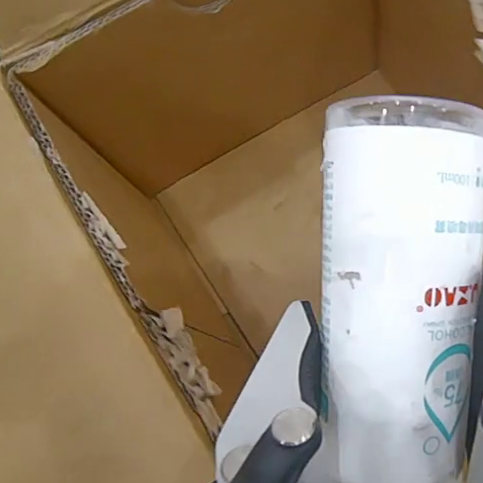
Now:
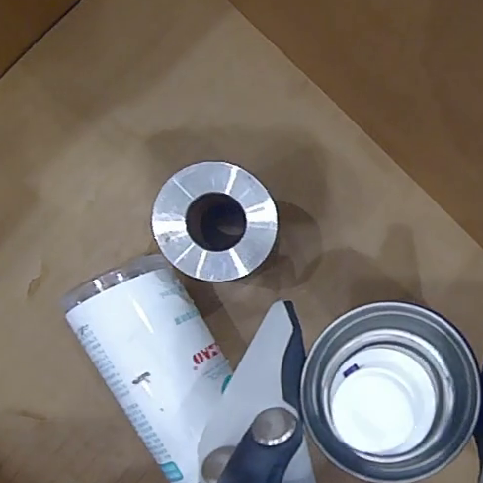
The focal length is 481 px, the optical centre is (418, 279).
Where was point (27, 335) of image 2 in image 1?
[263, 222]
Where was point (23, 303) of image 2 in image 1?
[266, 207]
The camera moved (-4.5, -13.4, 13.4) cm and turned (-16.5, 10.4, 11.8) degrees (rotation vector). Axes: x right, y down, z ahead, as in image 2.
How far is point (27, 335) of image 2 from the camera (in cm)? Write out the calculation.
Same point in image 1: (263, 222)
Lens distortion: too large to triangulate
Depth by eye ≈ 18.7 cm
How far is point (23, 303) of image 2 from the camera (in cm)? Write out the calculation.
Same point in image 1: (266, 207)
Lens distortion: too large to triangulate
Depth by eye ≈ 18.7 cm
